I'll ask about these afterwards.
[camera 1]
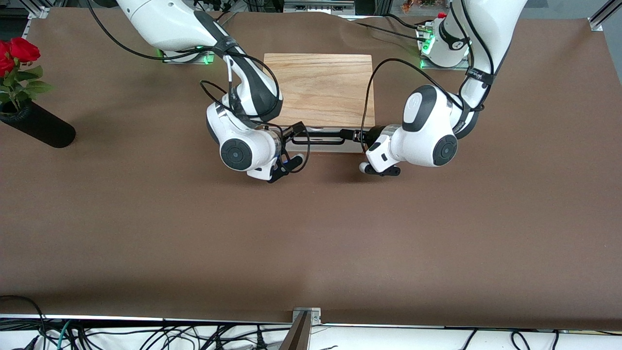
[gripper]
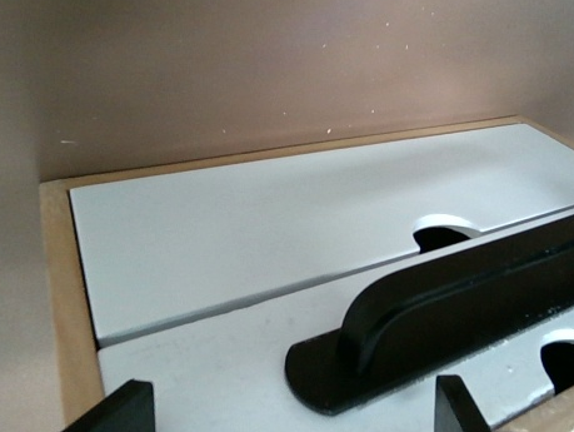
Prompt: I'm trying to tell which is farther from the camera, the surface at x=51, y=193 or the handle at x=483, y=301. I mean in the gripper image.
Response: The surface at x=51, y=193 is farther.

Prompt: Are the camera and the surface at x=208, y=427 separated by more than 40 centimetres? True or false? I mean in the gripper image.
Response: False

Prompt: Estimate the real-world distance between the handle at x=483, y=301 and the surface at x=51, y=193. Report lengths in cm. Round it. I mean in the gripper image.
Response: ~21 centimetres

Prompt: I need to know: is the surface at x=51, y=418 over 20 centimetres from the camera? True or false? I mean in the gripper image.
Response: True

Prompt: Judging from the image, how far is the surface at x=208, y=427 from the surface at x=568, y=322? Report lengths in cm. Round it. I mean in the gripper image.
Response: I'd say 16 centimetres.

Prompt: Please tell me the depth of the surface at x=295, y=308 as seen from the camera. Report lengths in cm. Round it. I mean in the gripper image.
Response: Approximately 20 centimetres.

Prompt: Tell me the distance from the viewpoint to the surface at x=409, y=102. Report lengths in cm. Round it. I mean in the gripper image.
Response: Maybe 32 centimetres.

